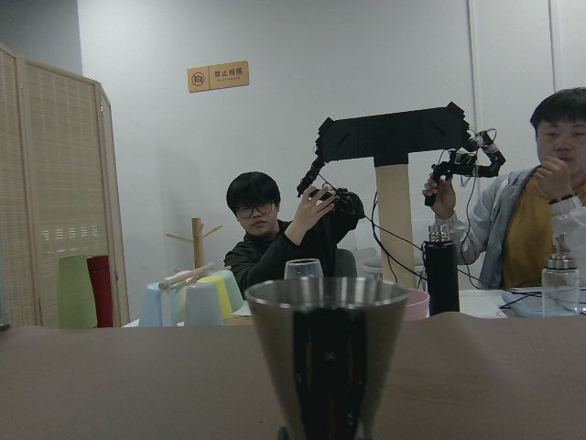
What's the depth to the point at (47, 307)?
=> It's roughly 162 centimetres from the lens.
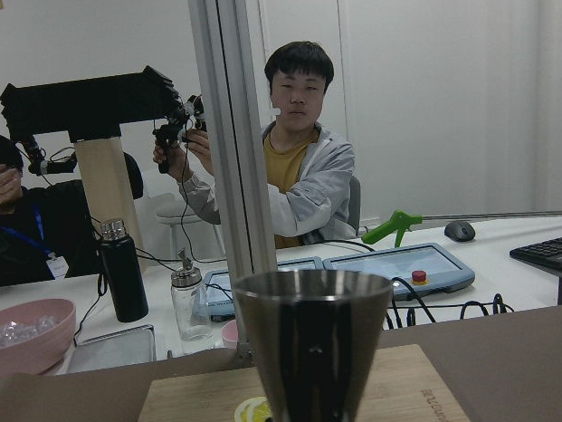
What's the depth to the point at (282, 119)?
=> It's roughly 124 centimetres from the lens.
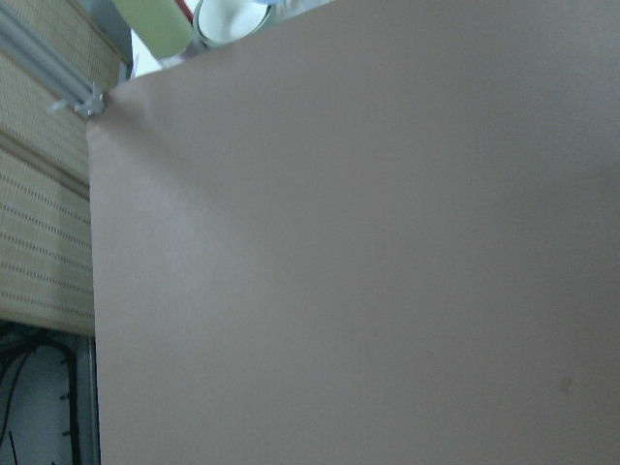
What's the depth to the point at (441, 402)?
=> It's roughly 40 centimetres from the lens.
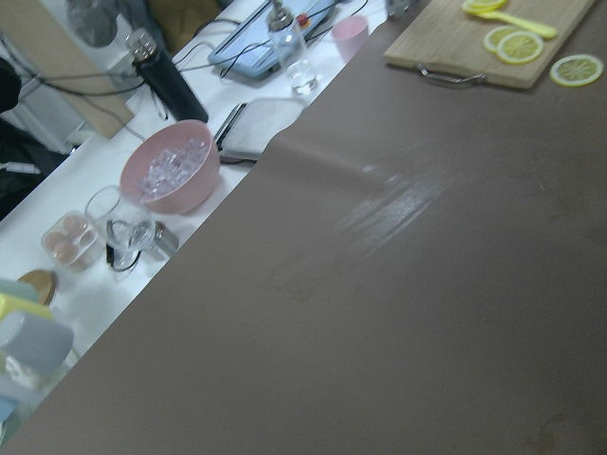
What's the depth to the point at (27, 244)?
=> It's roughly 100 centimetres from the lens.
